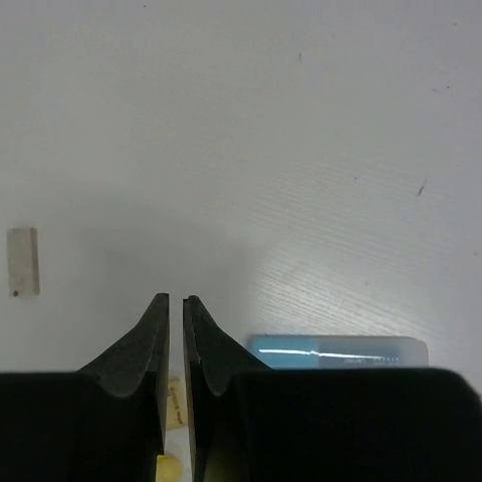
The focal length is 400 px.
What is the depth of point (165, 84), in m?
0.31
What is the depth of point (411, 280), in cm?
27.5
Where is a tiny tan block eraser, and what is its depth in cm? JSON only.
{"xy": [20, 238], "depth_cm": 31.8}
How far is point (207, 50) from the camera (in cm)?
31.2
